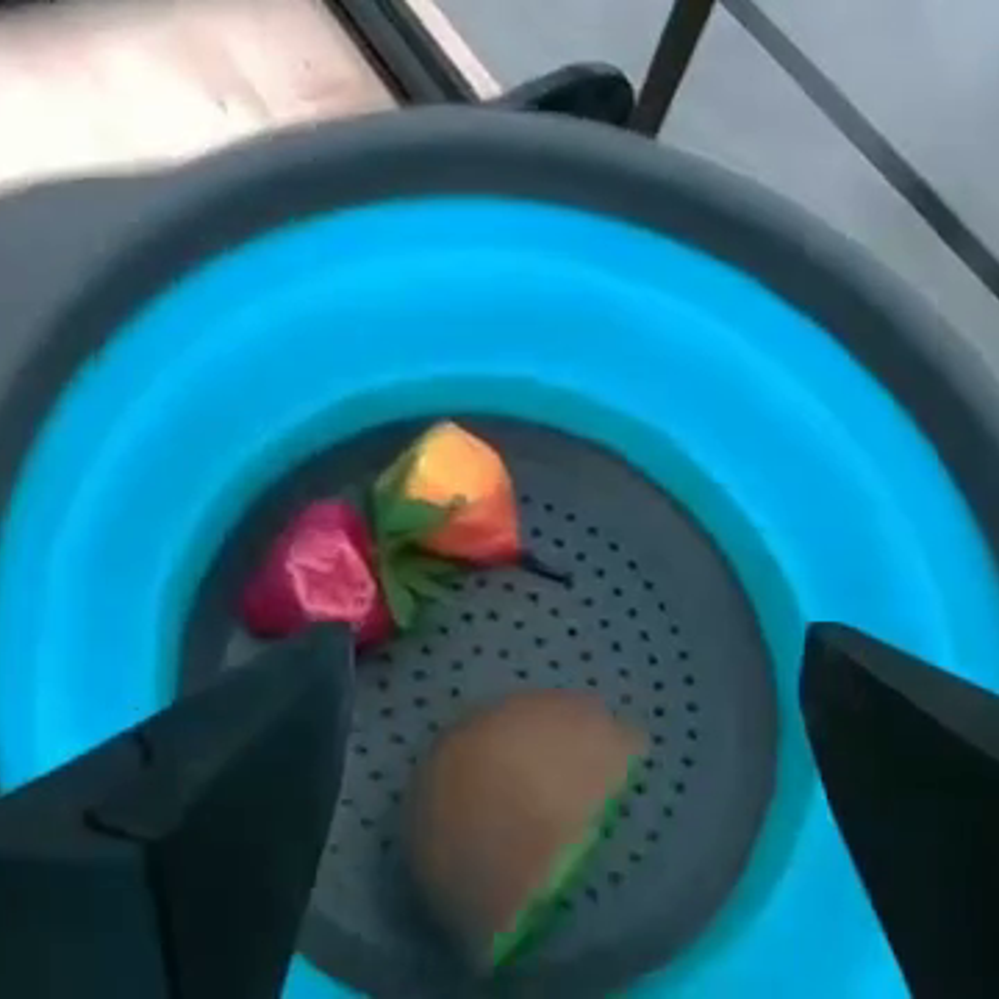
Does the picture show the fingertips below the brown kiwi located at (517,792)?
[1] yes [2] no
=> [2] no
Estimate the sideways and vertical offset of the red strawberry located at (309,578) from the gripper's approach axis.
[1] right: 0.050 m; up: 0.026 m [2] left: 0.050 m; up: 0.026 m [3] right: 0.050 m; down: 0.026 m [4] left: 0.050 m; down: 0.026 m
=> [4] left: 0.050 m; down: 0.026 m
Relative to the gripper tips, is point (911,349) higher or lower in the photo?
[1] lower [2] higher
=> [2] higher
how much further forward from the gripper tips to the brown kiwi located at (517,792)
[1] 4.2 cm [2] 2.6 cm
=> [1] 4.2 cm
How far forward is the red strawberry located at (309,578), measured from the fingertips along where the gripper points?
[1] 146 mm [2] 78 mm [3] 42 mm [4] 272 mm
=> [2] 78 mm
